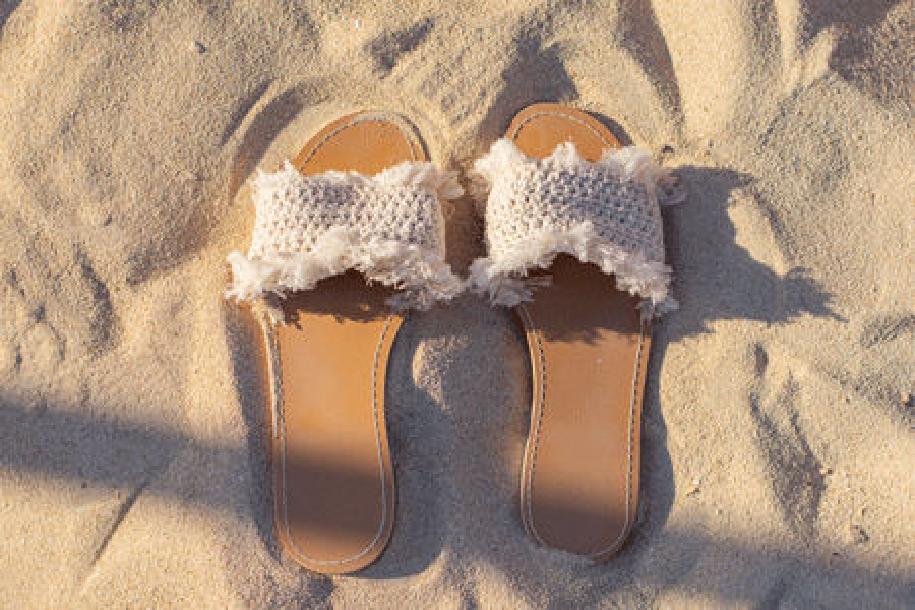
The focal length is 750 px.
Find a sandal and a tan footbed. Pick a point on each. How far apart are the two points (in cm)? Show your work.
Sandal: pixel (342, 324), depth ≈ 41.7 cm
Tan footbed: pixel (338, 383), depth ≈ 41.7 cm
Offset in the image plane ≈ 3.3 cm
Depth offset = 41.7 − 41.7 = 0.0 cm
Straight-line distance = √(offset in the image plane² + depth offset²) = √(3.3² + 0.0²) = 3.3 cm
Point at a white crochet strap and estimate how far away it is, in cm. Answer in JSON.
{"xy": [350, 232], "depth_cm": 39.6}
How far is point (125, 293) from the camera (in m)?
0.43
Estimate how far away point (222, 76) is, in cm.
43.0
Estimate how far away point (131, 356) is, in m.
0.42
